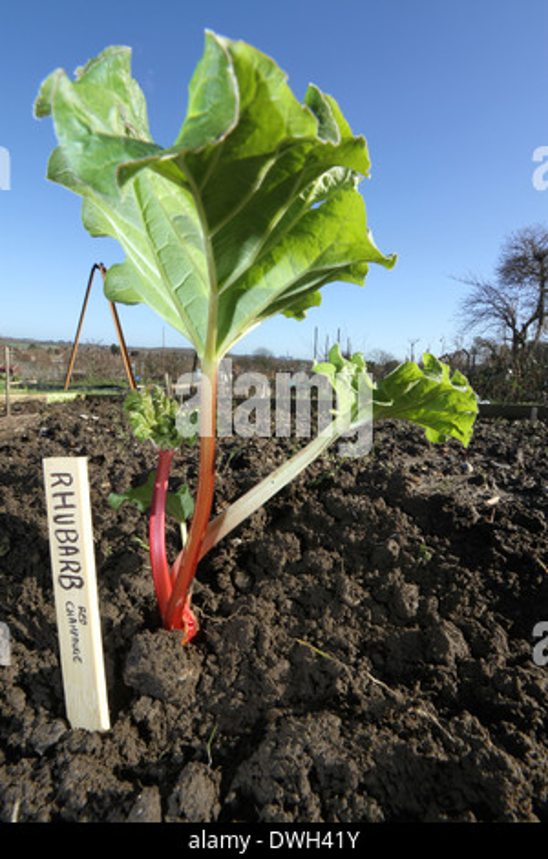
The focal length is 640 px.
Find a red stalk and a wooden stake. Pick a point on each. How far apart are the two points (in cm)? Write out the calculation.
Red stalk: at (200, 518), depth ≈ 38.0 cm
Wooden stake: at (77, 589), depth ≈ 35.1 cm
Difference across the image ≈ 7.3 cm
Depth difference = 38.0 - 35.1 = 2.9 cm
Distance = sqrt(difference across the image^2 + depth difference^2) = sqrt(7.3^2 + 2.9^2) = 7.9 cm
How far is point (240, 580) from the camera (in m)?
0.446
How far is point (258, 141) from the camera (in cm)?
26.8
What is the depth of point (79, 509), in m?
0.347
